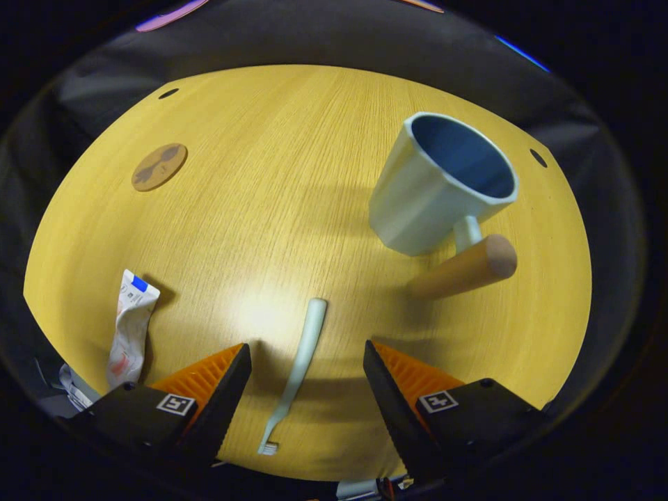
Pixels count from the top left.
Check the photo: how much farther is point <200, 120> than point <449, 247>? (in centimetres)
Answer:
3.8cm
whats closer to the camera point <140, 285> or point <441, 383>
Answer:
point <441, 383>
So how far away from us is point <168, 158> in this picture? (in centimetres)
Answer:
20.6cm
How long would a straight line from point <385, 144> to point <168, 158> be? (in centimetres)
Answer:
27.8cm
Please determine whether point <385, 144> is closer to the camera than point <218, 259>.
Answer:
no
